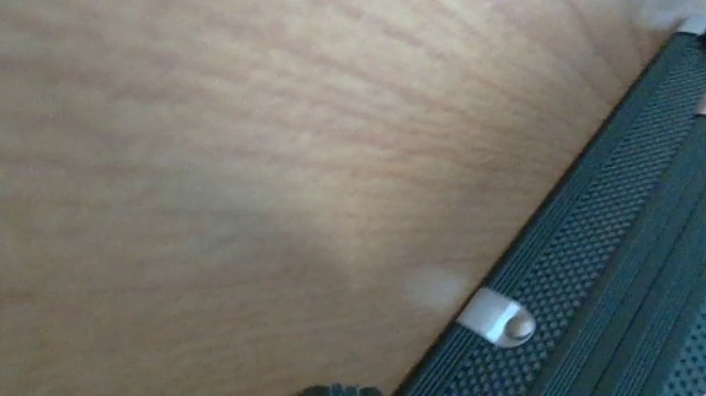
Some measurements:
1. For a two-finger grasp, how wide is the silver latch at (493, 315)?
15 mm.
2. What's the depth of the silver latch at (493, 315) in this frame?
128 mm.
